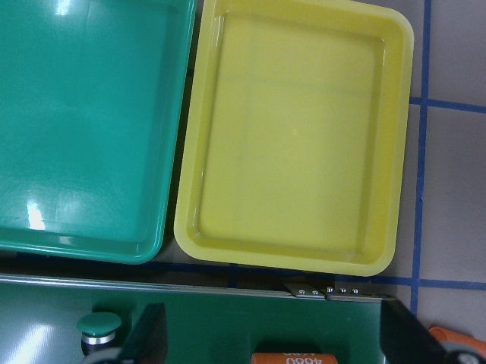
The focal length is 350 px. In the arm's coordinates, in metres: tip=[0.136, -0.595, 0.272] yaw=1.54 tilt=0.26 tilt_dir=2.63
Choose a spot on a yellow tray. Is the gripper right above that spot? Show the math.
Yellow tray: pixel (291, 177)
Spot straight below the gripper: (230, 258)
Offset right in the image ≈ 0.079 m
Offset up in the image ≈ 0.094 m
Image right, in the arm's axes = (cos(yaw), sin(yaw)) = (cos(1.54), sin(1.54)) = (0.031, 1.000)
Image up, in the arm's axes = (-sin(yaw), cos(yaw)) = (-1.000, 0.031)
Move = offset right × image right + offset up × image up = 0.079 × (0.031, 1.000) + 0.094 × (-1.000, 0.031) = (-0.092, 0.082) m
Goal = tip + move = (0.136, -0.595) + (-0.092, 0.082) = (0.044, -0.513) m
Distance to move = √((-0.092)² + 0.082²) = 0.123 m
Lined up (within 0.02 m)? 0.123 ≥ 0.02, so no
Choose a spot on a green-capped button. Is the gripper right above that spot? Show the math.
Green-capped button: pixel (99, 324)
Spot straight below the gripper: (230, 258)
Offset right in the image ≈ -0.130 m
Offset up in the image ≈ -0.055 m
Image right, in the arm's axes = (cos(yaw), sin(yaw)) = (cos(1.54), sin(1.54)) = (0.031, 1.000)
Image up, in the arm's axes = (-sin(yaw), cos(yaw)) = (-1.000, 0.031)
Move = offset right × image right + offset up × image up = -0.130 × (0.031, 1.000) + (-0.055) × (-1.000, 0.031) = (0.051, -0.132) m
Goal = tip + move = (0.136, -0.595) + (0.051, -0.132) = (0.187, -0.727) m
Distance to move = √(0.051² + (-0.132)²) = 0.142 m
Lined up (within 0.02 m)? 0.142 ≥ 0.02, so no
